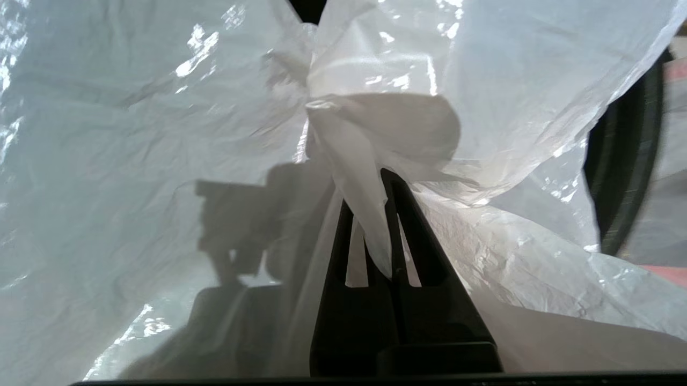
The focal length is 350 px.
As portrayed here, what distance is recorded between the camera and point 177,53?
0.580 feet

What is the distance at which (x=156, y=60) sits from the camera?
0.176m

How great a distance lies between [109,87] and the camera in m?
0.171
